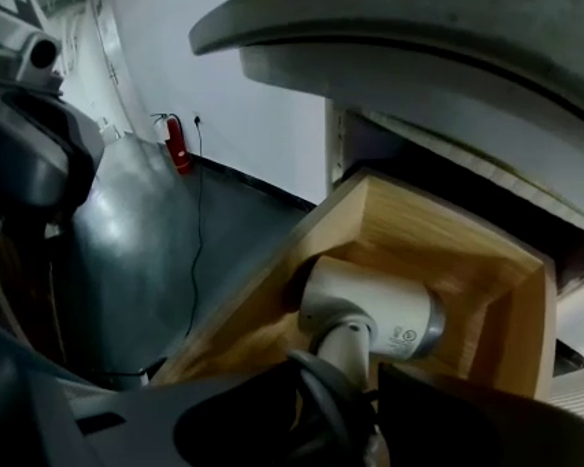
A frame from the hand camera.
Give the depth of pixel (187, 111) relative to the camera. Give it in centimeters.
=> 136.2 centimeters.
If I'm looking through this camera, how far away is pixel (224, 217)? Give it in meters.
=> 1.263 meters.
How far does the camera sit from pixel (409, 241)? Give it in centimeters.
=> 21.5 centimeters.
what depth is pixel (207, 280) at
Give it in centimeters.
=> 98.9 centimeters.
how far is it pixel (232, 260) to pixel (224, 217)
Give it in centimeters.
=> 33.7 centimeters.
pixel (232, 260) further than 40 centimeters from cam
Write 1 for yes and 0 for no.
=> 1
